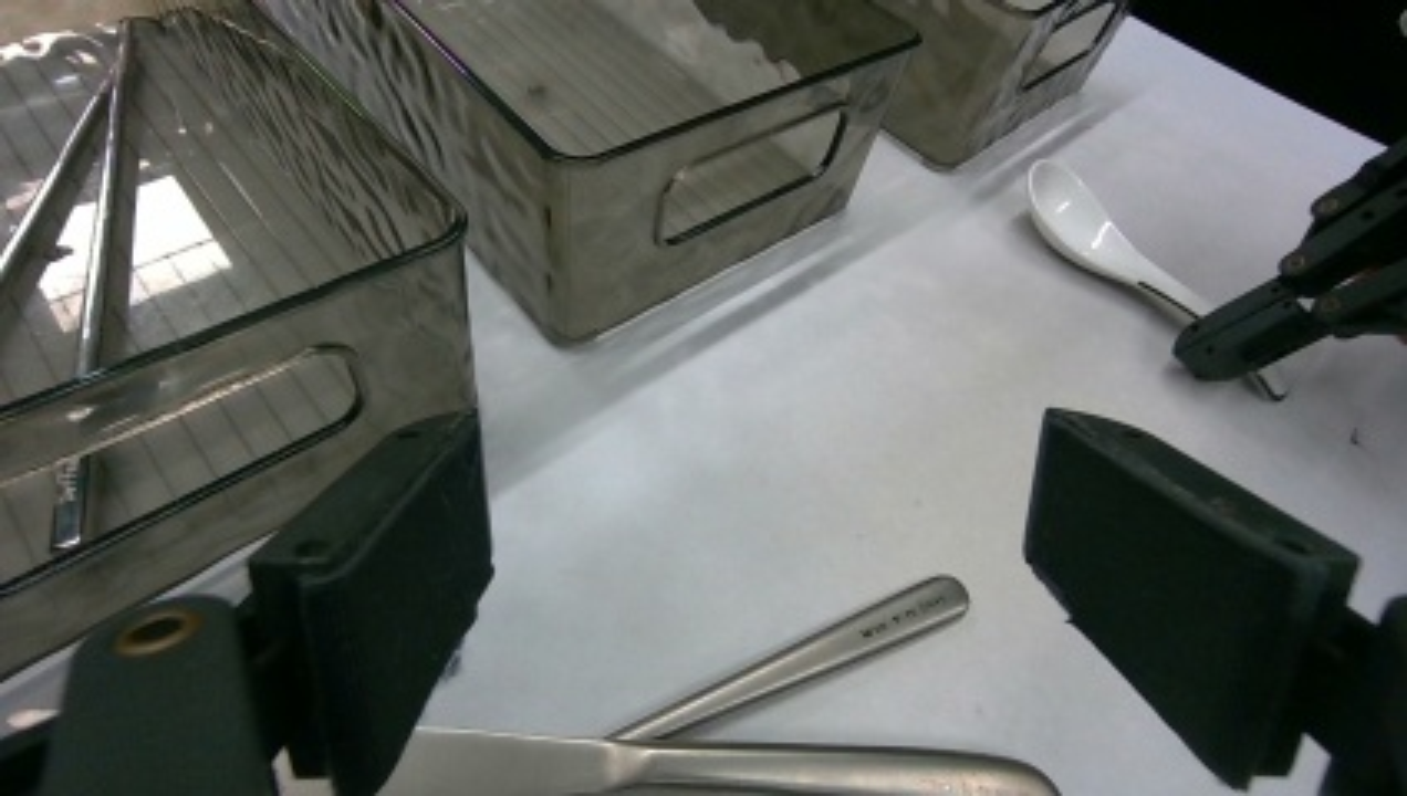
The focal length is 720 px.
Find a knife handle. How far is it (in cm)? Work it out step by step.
Pixel: (924, 605)
Opposite edges: (611, 737), (964, 590)
Span in the image = √((964 − 611)² + (737 − 590)²) = 382 px
True span ≈ 10.8 cm
Distance = focal length × true span ÷ span in the image = 720 × 10.8 ÷ 382 = 20.4 cm
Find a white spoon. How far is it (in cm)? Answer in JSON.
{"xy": [1073, 220], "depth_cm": 33.2}
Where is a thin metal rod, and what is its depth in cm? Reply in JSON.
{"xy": [114, 190], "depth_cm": 24.6}
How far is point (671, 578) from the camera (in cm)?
20.1
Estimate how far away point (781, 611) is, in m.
0.20
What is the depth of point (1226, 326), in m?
0.27
